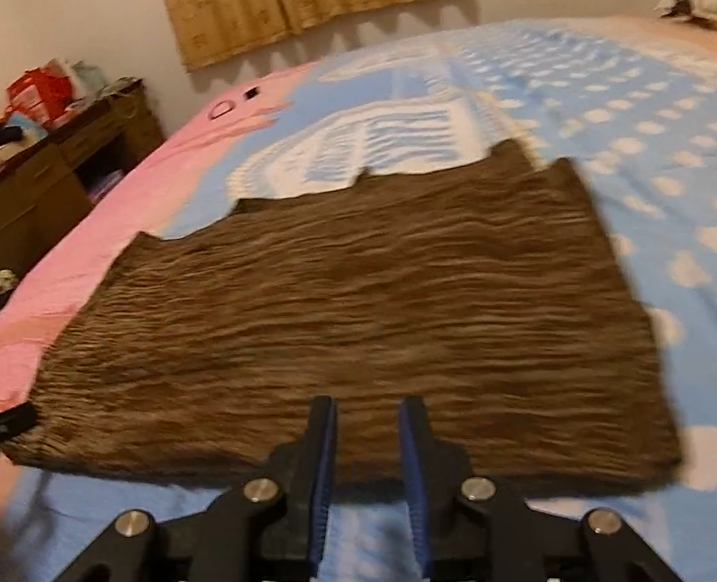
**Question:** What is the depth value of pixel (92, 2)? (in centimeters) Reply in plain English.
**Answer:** Relative to the camera, pixel (92, 2) sits at a depth of 160.2 centimeters.

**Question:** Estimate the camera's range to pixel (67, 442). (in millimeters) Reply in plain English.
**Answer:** Seen from the camera, pixel (67, 442) lies at a depth of 212 millimeters.

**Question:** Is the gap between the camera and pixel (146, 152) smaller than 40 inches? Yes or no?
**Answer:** No.

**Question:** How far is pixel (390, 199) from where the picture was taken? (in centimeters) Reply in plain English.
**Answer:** The camera sees pixel (390, 199) at a depth of 29.7 centimeters.

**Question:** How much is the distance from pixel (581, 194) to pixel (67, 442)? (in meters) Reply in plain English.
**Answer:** The vector from pixel (581, 194) to pixel (67, 442) has a length of 0.378 meters.

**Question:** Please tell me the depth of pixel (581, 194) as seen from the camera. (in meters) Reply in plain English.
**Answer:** The distance from the camera to pixel (581, 194) is 0.249 meters.

